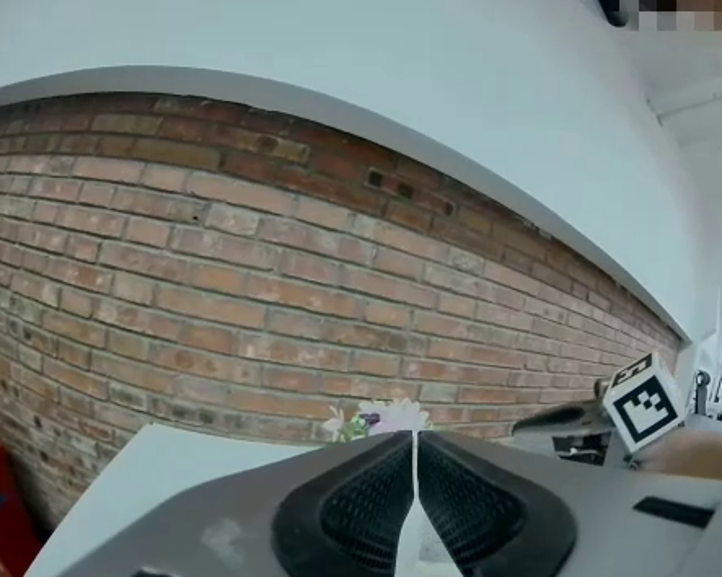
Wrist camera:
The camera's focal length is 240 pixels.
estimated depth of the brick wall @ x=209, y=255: 19in.
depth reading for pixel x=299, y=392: 20in.
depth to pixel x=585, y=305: 28in.
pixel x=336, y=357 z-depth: 21in.
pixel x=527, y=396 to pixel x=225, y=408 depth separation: 7in.
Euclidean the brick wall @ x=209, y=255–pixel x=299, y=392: 13in.
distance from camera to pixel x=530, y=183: 19in.
